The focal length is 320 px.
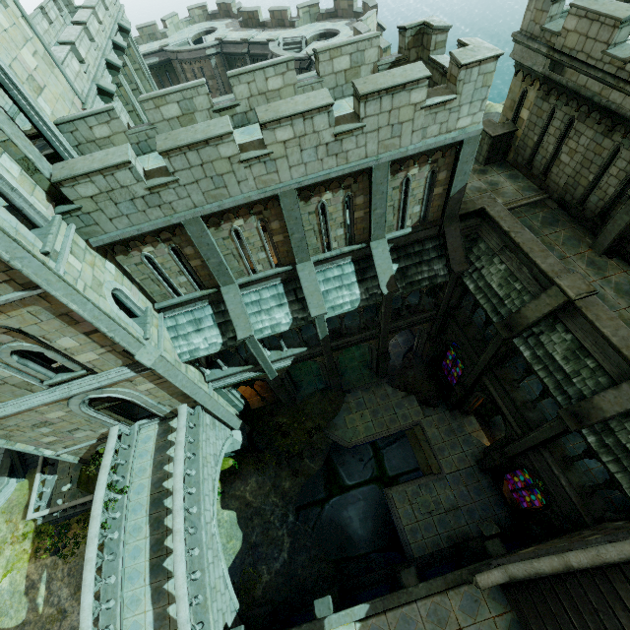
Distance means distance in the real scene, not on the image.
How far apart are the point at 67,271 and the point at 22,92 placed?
5.37m

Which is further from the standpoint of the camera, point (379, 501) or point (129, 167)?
point (379, 501)

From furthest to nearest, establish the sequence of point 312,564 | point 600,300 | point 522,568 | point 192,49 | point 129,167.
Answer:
point 192,49 > point 312,564 > point 600,300 > point 522,568 > point 129,167

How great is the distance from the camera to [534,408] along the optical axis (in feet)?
42.6

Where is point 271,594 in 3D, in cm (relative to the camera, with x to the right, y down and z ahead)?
(-215, 1369, 1545)

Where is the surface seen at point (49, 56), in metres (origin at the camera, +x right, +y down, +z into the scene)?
(-9.23, -8.99, 10.96)

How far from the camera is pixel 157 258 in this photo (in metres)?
11.1

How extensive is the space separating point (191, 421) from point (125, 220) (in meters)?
9.28

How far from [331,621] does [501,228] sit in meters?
15.5

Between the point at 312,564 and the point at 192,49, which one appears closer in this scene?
the point at 312,564

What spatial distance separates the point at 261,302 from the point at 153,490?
29.5 feet

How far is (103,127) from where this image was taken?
1040 cm

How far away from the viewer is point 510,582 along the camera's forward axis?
1011 cm

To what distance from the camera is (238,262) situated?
1227cm

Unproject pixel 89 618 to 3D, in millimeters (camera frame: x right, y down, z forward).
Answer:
(-7088, 9528, 9883)

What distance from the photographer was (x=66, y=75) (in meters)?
11.6

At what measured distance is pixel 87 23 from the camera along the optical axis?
49.5ft

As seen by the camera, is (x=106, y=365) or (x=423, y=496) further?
(x=423, y=496)

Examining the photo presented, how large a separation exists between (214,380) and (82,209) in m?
9.89

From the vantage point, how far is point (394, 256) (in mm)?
13836

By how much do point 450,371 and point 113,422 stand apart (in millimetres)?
18153

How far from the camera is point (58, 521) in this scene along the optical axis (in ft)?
60.8

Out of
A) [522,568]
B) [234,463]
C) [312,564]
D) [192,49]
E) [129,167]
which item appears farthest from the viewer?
[192,49]
